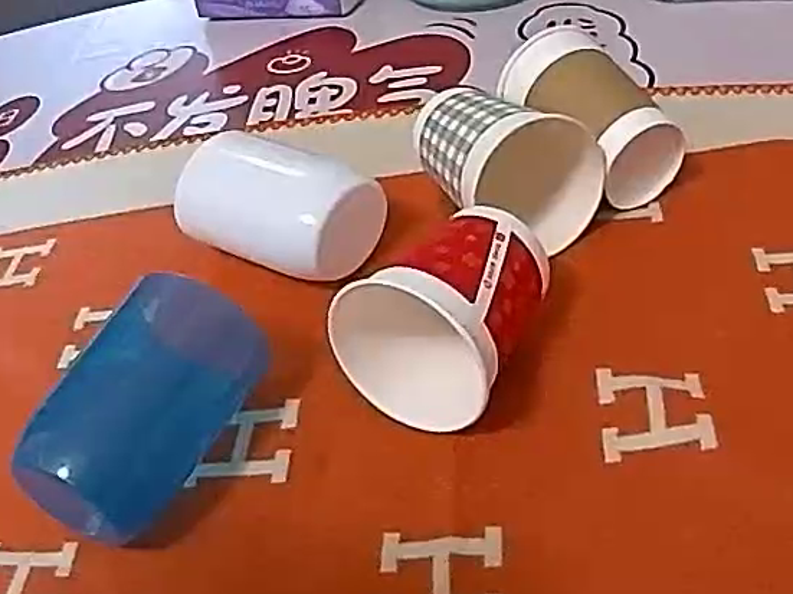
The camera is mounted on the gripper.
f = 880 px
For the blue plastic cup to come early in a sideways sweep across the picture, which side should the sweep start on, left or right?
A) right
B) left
B)
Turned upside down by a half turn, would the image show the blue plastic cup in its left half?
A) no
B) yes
A)
